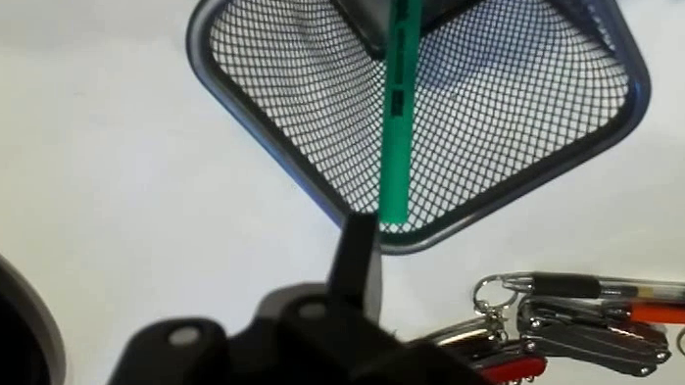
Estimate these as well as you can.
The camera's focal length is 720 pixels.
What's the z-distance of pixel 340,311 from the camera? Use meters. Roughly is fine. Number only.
0.12
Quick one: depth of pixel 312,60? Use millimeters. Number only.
254
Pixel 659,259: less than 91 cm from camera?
Yes
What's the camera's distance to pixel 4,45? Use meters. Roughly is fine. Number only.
0.30
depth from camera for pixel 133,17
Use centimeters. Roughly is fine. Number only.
29
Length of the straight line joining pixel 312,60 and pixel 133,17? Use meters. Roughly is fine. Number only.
0.08
